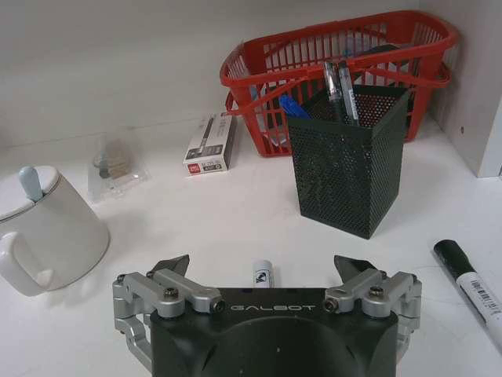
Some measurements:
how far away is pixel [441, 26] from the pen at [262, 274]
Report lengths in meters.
0.323 m
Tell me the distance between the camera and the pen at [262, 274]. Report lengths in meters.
0.248 m
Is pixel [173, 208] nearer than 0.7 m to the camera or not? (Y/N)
Y
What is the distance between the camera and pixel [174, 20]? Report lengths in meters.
0.460 m
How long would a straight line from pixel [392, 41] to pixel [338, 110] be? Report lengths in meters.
0.237 m
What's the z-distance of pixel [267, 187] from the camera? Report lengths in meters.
0.357 m
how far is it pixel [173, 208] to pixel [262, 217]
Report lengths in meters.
0.113 m
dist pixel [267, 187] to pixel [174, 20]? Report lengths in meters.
0.305 m
